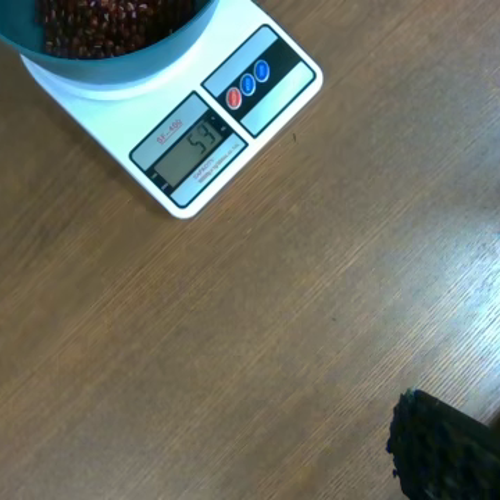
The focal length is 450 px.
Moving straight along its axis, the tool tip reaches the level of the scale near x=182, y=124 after 10 inches.
